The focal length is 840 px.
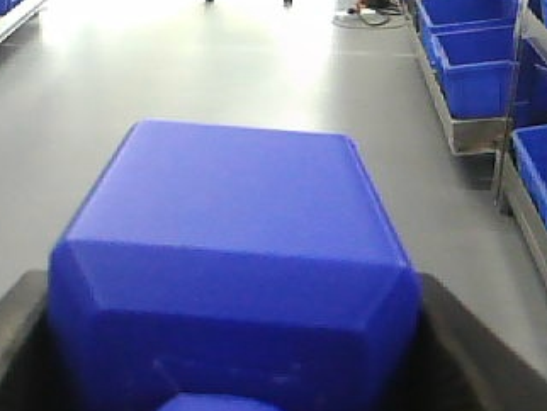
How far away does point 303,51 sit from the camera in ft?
12.327

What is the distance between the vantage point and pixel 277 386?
0.311ft

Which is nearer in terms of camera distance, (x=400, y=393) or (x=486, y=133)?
(x=400, y=393)

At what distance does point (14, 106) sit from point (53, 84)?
28.1cm

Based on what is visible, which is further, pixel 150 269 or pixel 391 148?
pixel 391 148

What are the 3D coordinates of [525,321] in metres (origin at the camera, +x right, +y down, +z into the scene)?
(0.553, 0.253, 1.920)

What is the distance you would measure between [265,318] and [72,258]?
0.024 metres

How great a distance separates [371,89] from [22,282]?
3242 millimetres

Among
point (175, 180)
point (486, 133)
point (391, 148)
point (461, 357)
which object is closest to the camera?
point (461, 357)

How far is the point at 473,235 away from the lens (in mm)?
2265

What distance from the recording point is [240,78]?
3.414 metres

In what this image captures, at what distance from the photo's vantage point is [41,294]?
0.346 ft

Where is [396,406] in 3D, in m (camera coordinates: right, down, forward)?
(0.015, 0.024, 0.105)

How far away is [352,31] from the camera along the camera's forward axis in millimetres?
4032

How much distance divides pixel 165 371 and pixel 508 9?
10.021 feet

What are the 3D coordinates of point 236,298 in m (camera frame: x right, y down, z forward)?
(-0.004, 0.010, 0.095)

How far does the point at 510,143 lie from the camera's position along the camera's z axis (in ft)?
7.558

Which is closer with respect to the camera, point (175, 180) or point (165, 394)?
point (165, 394)

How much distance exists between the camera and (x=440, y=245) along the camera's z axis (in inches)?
87.38

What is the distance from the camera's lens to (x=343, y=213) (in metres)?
0.112

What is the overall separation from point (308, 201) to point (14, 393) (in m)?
0.046

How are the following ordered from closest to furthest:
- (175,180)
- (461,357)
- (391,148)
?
1. (461,357)
2. (175,180)
3. (391,148)
